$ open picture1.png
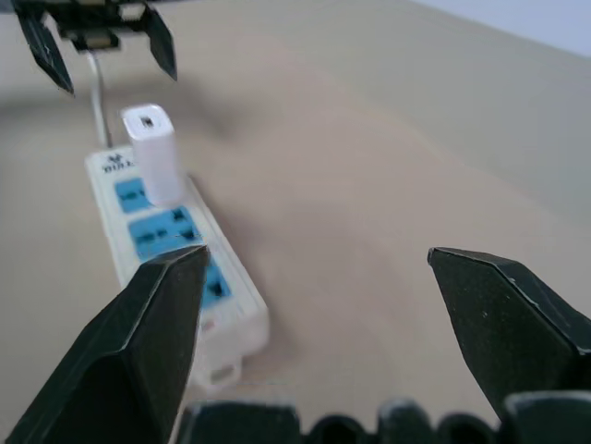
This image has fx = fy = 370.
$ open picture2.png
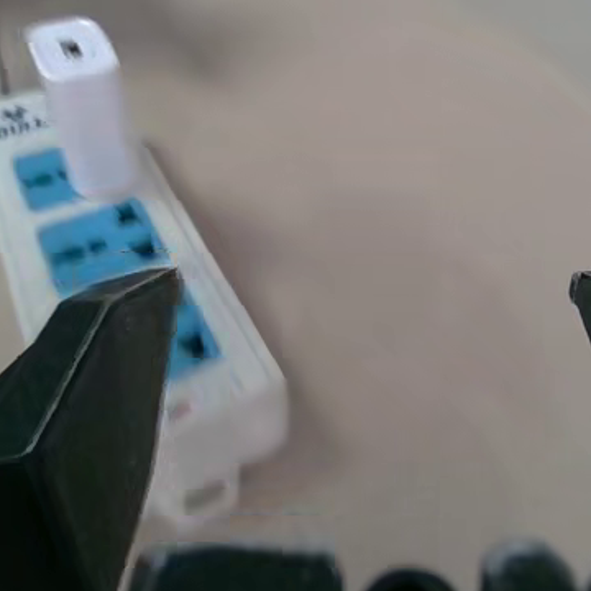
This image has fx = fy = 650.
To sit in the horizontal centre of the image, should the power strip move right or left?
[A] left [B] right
[B] right
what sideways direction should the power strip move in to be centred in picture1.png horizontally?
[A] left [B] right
[B] right
